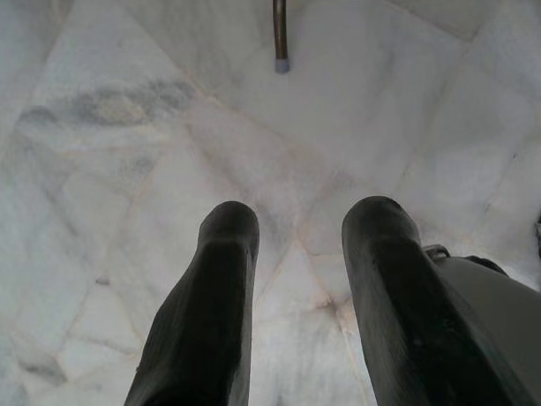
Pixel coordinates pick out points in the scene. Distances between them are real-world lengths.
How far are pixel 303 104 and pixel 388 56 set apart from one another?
6.08 inches

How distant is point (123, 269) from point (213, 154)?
0.908 ft

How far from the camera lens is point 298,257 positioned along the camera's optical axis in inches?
24.43

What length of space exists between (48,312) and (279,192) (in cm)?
51.4

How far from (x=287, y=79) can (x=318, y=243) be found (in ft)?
0.91

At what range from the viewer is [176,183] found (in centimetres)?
65.2

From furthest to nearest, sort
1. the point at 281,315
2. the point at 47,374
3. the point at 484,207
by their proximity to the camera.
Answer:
the point at 47,374 > the point at 281,315 > the point at 484,207

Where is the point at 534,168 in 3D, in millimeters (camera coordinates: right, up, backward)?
(398, 53, -547)

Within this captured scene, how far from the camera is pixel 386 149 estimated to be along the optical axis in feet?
1.92

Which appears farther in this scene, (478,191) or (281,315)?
(281,315)

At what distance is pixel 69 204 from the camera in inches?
27.37

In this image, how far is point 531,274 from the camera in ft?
1.82

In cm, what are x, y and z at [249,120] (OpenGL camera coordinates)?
(-3.7, 14.0, -62.2)

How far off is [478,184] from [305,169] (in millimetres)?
270

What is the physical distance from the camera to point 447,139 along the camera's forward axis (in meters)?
0.57

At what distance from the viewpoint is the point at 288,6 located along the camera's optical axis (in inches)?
23.84

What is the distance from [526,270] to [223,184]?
49.9cm

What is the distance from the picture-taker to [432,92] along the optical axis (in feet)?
1.87

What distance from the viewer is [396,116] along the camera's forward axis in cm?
58.1

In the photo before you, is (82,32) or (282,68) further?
(82,32)

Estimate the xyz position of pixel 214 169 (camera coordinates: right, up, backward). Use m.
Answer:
(-0.099, 0.057, -0.638)

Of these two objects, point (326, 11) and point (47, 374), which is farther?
point (47, 374)

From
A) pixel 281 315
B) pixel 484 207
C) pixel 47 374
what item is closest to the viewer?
pixel 484 207
